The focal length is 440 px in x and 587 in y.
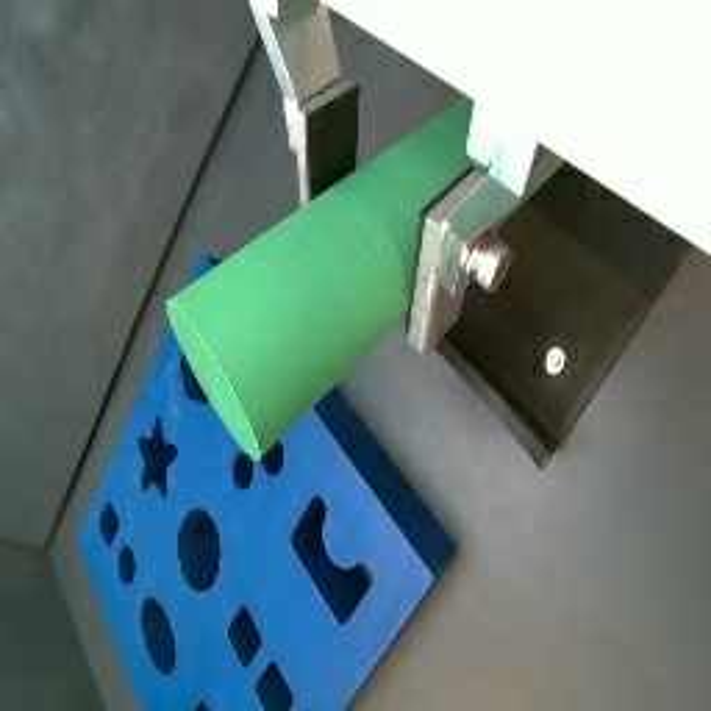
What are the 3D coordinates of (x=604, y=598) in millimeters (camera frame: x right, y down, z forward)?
(136, 95, 227)

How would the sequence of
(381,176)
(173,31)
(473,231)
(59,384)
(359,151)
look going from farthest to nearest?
(59,384) > (173,31) > (359,151) > (381,176) > (473,231)

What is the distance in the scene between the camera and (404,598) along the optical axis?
230 millimetres

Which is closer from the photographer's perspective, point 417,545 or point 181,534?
point 417,545

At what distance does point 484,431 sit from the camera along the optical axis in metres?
0.262

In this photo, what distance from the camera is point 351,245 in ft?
0.425

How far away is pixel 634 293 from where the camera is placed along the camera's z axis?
22.2 centimetres

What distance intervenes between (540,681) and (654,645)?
59 mm

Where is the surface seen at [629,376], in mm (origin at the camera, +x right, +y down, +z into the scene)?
(149, 7, 227)

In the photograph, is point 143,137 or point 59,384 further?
point 59,384

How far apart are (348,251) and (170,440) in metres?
0.245

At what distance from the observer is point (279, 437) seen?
0.120 metres

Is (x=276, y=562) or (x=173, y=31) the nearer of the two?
(x=276, y=562)

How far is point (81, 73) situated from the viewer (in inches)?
13.61

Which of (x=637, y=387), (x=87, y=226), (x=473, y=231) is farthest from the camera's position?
(x=87, y=226)

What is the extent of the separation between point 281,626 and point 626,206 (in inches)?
10.16

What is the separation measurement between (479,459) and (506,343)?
0.182ft

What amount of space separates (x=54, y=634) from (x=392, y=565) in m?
0.401

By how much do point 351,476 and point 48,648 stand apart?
38.5cm

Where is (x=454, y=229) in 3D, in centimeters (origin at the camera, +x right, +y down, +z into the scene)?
(2.7, -2.5, 11.1)

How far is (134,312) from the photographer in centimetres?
41.6

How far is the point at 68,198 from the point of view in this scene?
14.69 inches

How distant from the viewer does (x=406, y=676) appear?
0.908 feet
